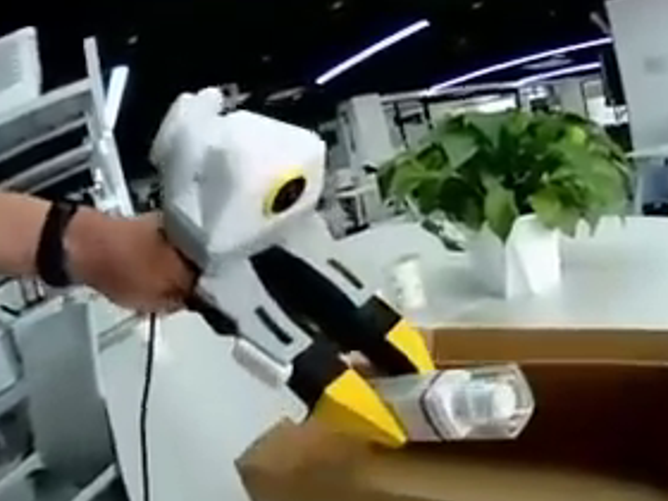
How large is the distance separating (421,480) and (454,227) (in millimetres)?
505

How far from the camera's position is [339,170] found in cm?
595.6

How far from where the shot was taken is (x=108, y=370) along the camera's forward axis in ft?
3.843

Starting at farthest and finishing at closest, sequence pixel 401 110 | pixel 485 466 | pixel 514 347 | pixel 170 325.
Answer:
pixel 401 110 → pixel 170 325 → pixel 514 347 → pixel 485 466

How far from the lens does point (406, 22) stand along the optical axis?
512.2 cm

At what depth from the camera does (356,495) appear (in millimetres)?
254

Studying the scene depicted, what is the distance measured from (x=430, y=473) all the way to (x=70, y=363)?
3.282ft

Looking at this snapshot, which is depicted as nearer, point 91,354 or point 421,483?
point 421,483

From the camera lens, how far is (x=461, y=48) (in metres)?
5.751

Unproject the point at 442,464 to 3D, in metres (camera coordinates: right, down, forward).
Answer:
(0.087, 0.176, 0.380)

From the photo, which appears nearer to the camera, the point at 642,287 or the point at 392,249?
the point at 642,287

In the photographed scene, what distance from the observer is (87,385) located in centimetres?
102.4

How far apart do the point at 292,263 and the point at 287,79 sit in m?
6.010

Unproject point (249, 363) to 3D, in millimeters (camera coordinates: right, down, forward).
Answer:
(-43, 54, 242)

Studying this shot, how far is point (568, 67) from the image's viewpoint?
5.500 metres

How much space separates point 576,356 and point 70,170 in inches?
139.78

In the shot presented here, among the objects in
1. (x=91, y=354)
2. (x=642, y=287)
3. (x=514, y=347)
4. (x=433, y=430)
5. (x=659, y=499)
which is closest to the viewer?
(x=433, y=430)

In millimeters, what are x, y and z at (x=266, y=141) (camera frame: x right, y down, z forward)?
(-33, -52, 234)

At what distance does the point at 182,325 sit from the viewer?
4.423ft

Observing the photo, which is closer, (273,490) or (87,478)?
(273,490)

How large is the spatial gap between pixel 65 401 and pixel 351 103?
543.1 cm

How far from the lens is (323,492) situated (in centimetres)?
27.2

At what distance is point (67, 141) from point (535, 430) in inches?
134.53
